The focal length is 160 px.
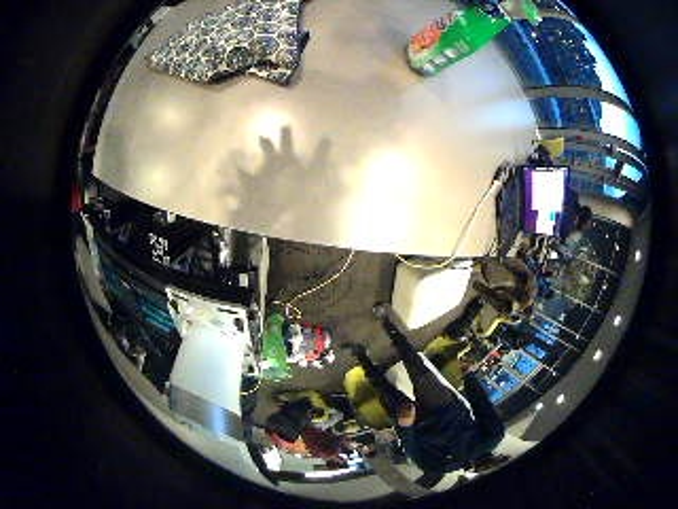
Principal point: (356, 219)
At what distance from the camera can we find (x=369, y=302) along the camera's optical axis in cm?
119.7

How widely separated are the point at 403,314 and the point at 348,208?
3.877ft

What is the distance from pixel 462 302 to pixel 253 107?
2.686m

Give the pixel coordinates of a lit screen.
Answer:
[547, 200]

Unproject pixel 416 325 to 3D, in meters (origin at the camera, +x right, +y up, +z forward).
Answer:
(0.432, -0.875, 1.034)

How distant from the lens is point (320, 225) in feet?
0.769

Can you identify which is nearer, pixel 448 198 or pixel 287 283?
pixel 448 198

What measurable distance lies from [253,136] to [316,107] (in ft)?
0.318

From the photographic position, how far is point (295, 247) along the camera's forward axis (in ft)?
2.915

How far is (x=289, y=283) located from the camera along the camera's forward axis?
2.996 ft

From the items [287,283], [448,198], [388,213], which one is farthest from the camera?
[287,283]

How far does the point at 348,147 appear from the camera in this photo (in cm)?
22.6

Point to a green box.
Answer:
(456,39)

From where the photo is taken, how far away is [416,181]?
0.282 m

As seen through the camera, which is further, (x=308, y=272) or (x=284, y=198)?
(x=308, y=272)

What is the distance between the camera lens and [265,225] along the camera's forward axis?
20.4 cm

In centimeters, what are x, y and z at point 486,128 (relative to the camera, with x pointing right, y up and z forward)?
(36.4, 24.5, 34.7)

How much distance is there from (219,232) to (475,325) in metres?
3.507

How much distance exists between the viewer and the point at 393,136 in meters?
0.247
